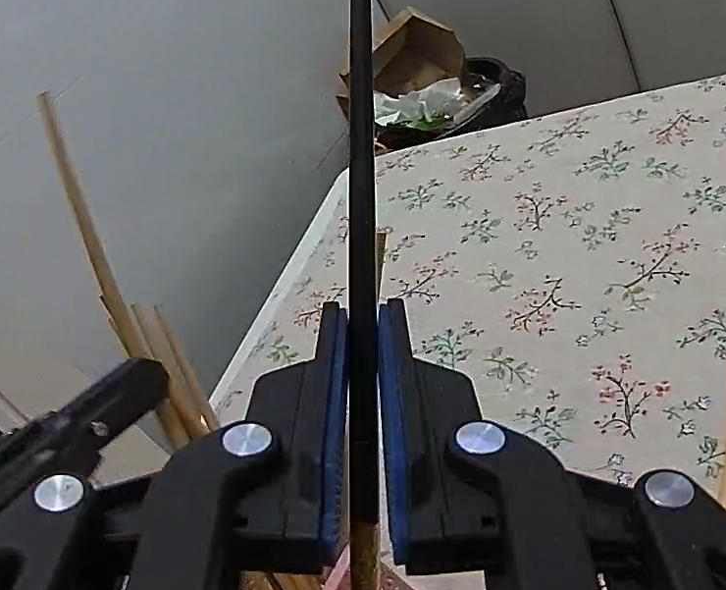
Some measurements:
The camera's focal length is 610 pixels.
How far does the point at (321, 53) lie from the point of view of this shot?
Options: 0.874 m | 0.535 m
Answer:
0.874 m
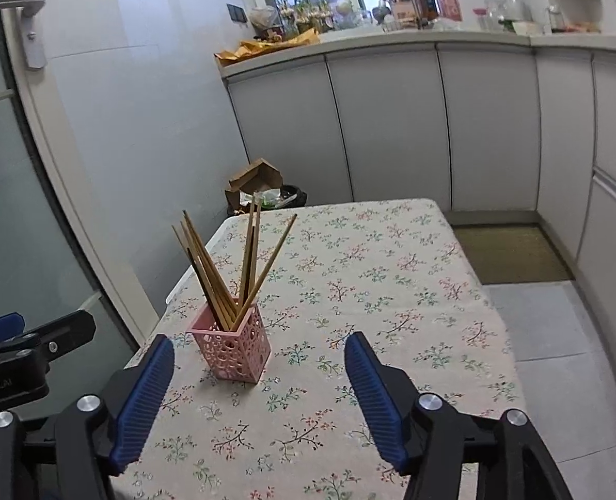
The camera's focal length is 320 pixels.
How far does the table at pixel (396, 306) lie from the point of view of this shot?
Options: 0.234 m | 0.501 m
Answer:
0.501 m
